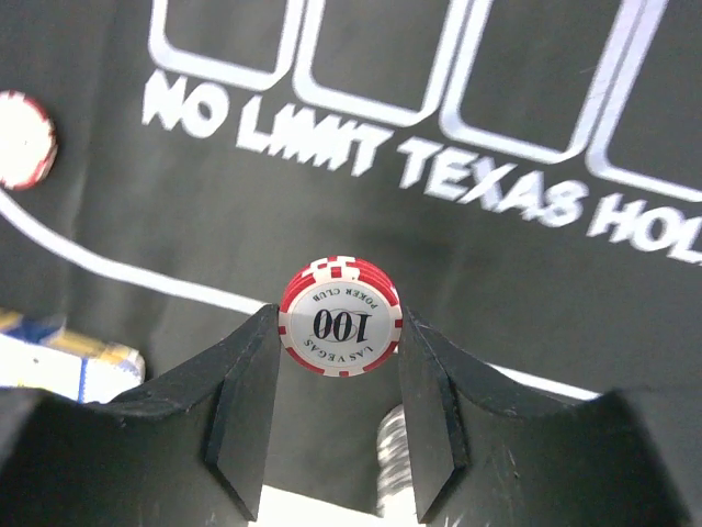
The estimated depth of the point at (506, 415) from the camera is 0.052 metres.
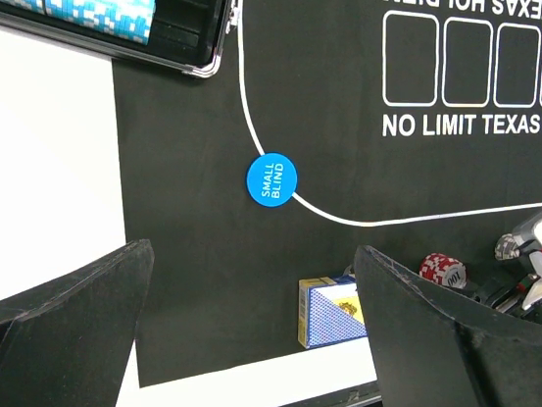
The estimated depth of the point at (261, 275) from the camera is 0.377 metres.
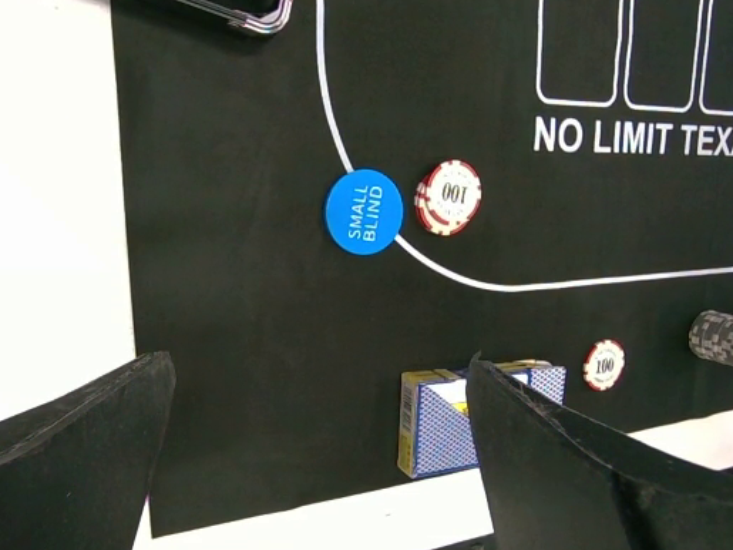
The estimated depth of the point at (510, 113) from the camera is 0.375 metres.
